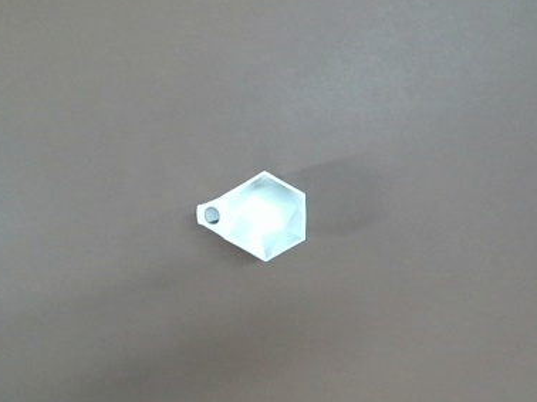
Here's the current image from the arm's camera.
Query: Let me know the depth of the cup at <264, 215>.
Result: Looks like 61.5 cm.
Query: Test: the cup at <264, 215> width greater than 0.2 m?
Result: No.
